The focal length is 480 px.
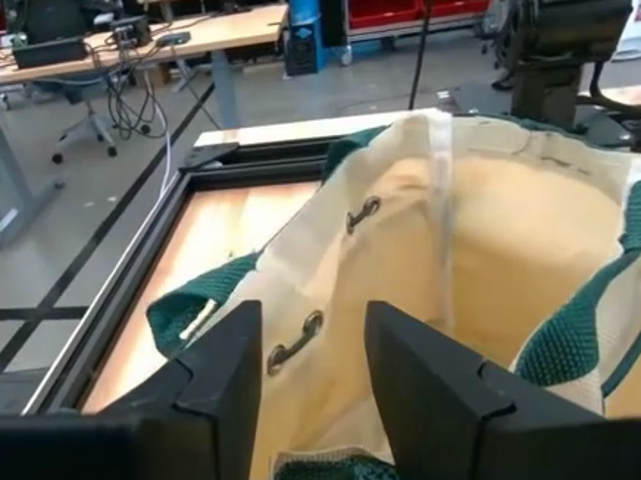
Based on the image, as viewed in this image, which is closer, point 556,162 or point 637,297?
point 637,297

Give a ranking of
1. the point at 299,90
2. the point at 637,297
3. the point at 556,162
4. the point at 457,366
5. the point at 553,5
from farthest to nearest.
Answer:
the point at 299,90 → the point at 553,5 → the point at 556,162 → the point at 637,297 → the point at 457,366

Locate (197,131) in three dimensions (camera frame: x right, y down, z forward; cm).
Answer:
(-80.4, -71.0, 304.6)

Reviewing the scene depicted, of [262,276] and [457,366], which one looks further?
[262,276]

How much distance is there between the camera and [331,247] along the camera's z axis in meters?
0.184

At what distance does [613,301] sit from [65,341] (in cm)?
175.6

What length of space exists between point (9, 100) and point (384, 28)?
329.8cm

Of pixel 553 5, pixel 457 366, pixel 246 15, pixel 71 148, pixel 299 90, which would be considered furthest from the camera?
pixel 299 90

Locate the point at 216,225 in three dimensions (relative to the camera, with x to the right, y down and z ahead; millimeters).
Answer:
(-98, -14, 442)

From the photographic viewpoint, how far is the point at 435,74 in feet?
11.821

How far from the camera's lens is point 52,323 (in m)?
1.643

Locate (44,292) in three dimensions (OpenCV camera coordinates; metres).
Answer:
(-1.108, 0.213, 1.805)

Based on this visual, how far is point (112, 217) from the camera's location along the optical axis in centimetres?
226.8

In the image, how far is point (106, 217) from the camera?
2.274m

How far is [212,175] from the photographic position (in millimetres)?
504

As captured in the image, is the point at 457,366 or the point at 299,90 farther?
the point at 299,90

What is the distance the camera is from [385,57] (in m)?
4.088

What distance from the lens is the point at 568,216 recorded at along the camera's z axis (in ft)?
0.630

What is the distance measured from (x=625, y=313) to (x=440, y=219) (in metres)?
0.107

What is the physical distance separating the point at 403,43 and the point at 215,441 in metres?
4.618

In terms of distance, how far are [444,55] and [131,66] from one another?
3.053 m

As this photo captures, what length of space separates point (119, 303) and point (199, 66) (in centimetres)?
384.2

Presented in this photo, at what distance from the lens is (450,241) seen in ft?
0.772
